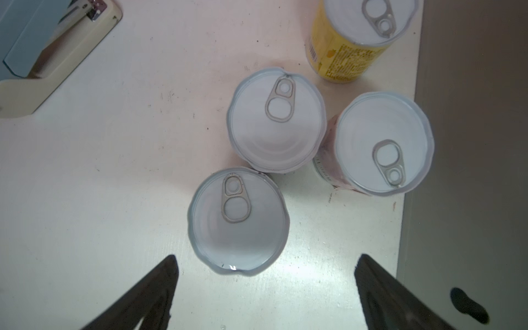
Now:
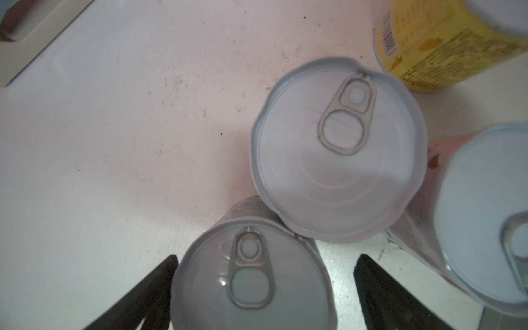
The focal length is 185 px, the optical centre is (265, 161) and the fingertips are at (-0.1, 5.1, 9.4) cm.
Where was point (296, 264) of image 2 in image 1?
[261, 190]
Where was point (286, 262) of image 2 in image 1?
[256, 190]
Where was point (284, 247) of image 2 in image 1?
[254, 181]
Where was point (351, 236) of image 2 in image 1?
[292, 169]
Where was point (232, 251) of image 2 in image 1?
[223, 189]
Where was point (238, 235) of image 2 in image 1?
[225, 179]
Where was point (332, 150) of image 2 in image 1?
[275, 120]
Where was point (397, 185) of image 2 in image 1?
[314, 135]
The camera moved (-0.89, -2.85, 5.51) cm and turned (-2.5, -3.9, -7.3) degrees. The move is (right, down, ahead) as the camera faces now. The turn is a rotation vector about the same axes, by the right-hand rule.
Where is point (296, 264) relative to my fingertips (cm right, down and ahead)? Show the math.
In image 1: (261, 190)
Lens distortion: small
Without the rotation = (261, 190) rotated by (2.5, 3.9, 7.3) degrees = (270, 182)
Disparity in y = 182 - 264 = -82 px
Pixels from centre = 182 - 161 = 21 px
Depth = (focal length × move down - pixels from centre × move ahead) / disparity = (185 × (-2.85) - 21 × 5.51) / (-82) = (-527.25 - 115.71) / (-82) = -642.96 / (-82) = 7.8 cm
Right of the camera ≈ 1.3 cm
Down from the camera ≈ 4.1 cm
Offset = (right, down, depth) - fingertips = (1.3, 4.1, 7.8) - (-0.1, 5.1, 9.4) = (1.4, -1.0, -1.6) cm
Between the fingers? maybe
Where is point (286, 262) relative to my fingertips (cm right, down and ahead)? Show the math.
In image 1: (256, 190)
Lens distortion: small
Without the rotation = (256, 190) rotated by (2.5, 3.9, 7.3) degrees = (266, 181)
Disparity in y = 181 - 262 = -81 px
Pixels from centre = 181 - 161 = 20 px
Depth = (focal length × move down - pixels from centre × move ahead) / disparity = (185 × (-2.85) - 20 × 5.51) / (-81) = (-527.25 - 110.2) / (-81) = -637.45 / (-81) = 7.9 cm
Right of the camera ≈ 0.9 cm
Down from the camera ≈ 4.0 cm
Offset = (right, down, depth) - fingertips = (0.9, 4.0, 7.9) - (-0.1, 5.1, 9.4) = (1.0, -1.1, -1.5) cm
Between the fingers? maybe
